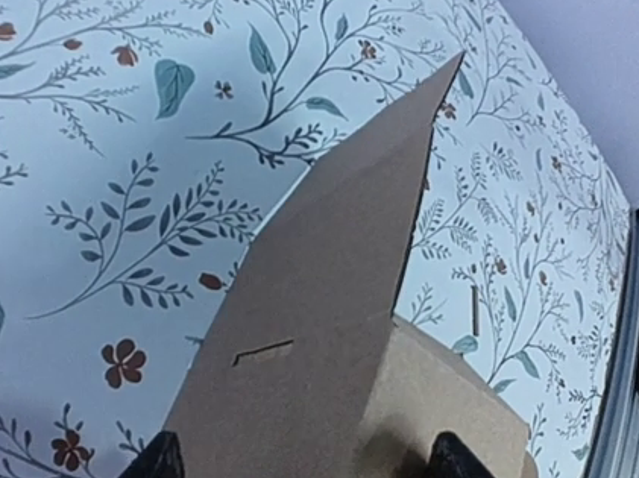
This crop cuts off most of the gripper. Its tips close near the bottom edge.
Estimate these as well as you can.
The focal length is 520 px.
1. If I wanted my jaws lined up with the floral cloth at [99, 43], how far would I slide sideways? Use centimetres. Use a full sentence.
The lateral shift required before the jaws line up with the floral cloth at [99, 43] is 9.1 centimetres left.
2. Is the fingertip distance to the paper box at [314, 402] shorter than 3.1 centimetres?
Yep.
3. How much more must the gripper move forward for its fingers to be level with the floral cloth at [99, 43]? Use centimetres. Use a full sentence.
The approach-axis offset between the TCP and the floral cloth at [99, 43] is 15.4 centimetres.
